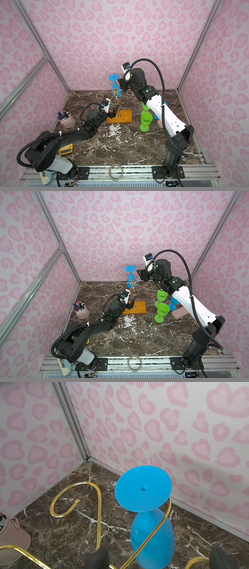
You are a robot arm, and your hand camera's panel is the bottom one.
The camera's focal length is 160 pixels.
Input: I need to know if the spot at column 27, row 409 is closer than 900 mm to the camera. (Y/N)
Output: Y
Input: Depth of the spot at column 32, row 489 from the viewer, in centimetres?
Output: approx. 75.7 cm
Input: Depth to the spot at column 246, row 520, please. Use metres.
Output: approx. 0.427 m
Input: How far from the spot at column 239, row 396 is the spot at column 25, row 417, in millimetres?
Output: approx. 676 mm
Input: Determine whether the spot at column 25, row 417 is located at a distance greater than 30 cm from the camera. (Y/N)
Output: Y
